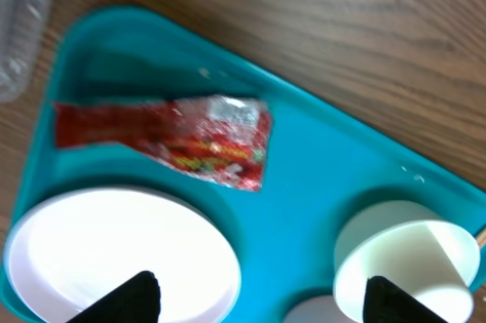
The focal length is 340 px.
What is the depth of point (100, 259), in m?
0.285
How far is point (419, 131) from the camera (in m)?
0.263
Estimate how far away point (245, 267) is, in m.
0.314
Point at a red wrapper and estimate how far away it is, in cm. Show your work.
Pixel: (203, 134)
Edge pixels: (57, 117), (266, 147)
Size in the image = sqrt((266 - 57)^2 + (147 - 117)^2) = 211 px
Physical size ≈ 13.2 cm
Depth = focal length * physical size / size in the image = 340 * 13.2 / 211 = 21.3 cm
